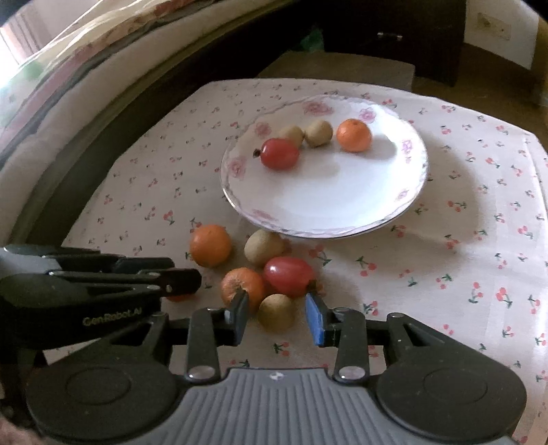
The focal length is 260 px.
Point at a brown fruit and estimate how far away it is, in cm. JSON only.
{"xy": [276, 312], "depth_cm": 16.0}
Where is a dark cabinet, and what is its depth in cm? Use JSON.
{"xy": [394, 34], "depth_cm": 62.7}
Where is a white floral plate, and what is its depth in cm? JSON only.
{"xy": [325, 205], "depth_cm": 21.2}
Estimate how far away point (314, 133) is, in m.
0.235
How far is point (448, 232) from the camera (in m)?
0.178
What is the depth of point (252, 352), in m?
0.172
